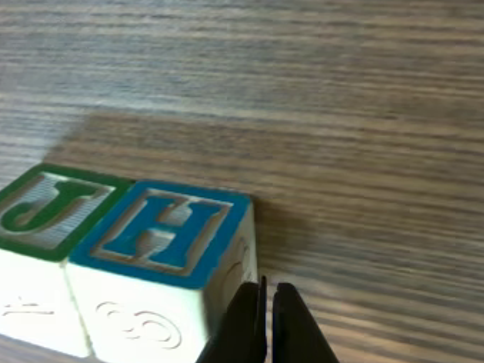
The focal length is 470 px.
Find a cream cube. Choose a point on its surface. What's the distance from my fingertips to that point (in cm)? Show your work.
Where the fingertips would meet: at (267, 305), depth ≈ 9.5 cm
Cream cube: at (163, 262), depth ≈ 9.1 cm
Forward = object depth - fingertip depth = 9.1 - 9.5 = -0.4 cm
Right of the fingertips ≈ -2.0 cm
Down from the fingertips ≈ -1.0 cm
Straight-line distance = sqrt(forward^2 + right^2 + down^2) = sqrt((-0.4)^2 + (-2.0)^2 + (-1.0)^2) = 2.3 cm
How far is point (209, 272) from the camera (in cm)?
8.9
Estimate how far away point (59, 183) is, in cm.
11.4
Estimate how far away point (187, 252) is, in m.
0.093
